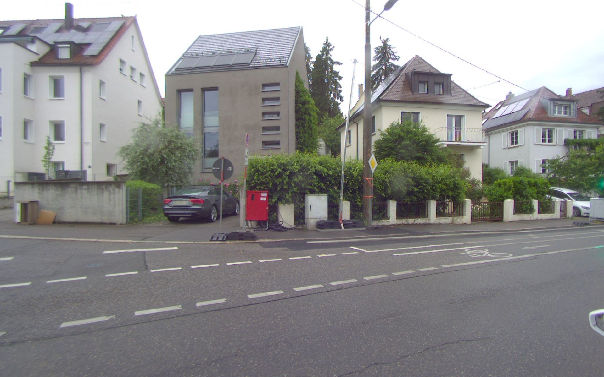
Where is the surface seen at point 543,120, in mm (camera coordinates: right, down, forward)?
(24050, -6797, 31094)

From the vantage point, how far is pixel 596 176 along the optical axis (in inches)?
869

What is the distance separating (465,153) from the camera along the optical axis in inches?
976

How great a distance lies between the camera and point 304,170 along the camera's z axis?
11.1 meters

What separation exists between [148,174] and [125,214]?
3.61 meters

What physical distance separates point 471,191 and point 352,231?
1816 cm

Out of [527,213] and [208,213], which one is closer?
[208,213]

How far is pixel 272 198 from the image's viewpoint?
10.8 metres

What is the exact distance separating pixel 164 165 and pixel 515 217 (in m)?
18.8

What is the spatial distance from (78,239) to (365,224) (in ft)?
29.6

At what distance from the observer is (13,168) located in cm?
2025

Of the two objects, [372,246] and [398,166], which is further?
[398,166]

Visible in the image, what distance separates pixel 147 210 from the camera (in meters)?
12.8

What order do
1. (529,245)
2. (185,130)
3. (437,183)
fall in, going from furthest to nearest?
(185,130)
(437,183)
(529,245)

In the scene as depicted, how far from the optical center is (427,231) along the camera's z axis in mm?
11105

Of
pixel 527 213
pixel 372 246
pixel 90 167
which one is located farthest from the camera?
pixel 90 167

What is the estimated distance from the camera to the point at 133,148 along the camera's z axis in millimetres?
14519

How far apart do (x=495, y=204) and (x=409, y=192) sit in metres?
7.06

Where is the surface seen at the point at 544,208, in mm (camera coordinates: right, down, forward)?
(14785, 1050, 19069)

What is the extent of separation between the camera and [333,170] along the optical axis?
39.5ft

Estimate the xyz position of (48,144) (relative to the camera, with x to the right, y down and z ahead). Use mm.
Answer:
(-17789, -3063, 21571)

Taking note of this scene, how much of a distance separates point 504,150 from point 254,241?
113ft
